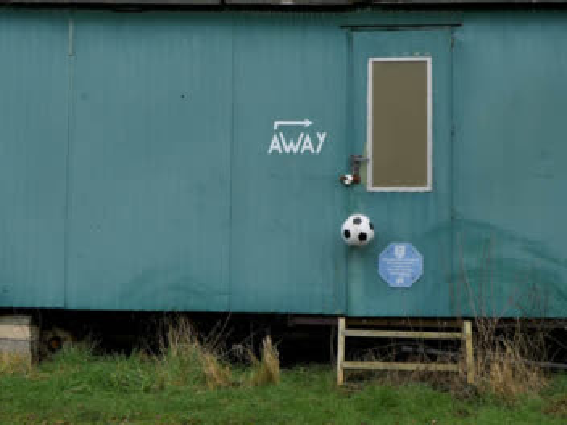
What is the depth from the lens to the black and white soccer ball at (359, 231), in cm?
652.7
